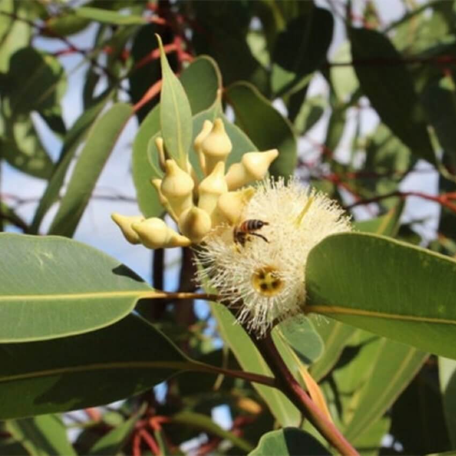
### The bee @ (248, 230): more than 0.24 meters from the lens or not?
Yes

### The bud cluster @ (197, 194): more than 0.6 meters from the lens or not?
No

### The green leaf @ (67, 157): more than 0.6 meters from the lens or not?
Yes

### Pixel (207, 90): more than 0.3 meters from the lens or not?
Yes

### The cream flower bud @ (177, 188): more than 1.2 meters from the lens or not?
No

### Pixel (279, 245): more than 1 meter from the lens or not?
No

